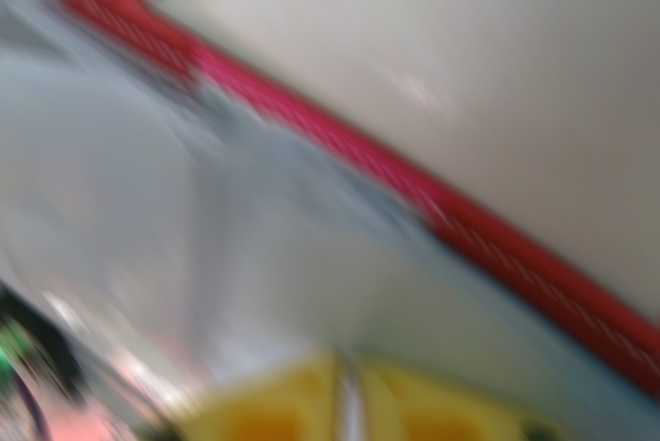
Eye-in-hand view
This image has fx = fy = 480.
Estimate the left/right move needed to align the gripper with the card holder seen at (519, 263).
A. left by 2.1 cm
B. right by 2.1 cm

B. right by 2.1 cm

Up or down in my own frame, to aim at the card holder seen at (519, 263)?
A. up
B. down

A. up

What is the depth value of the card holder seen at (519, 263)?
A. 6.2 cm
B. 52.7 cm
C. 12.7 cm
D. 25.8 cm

A. 6.2 cm

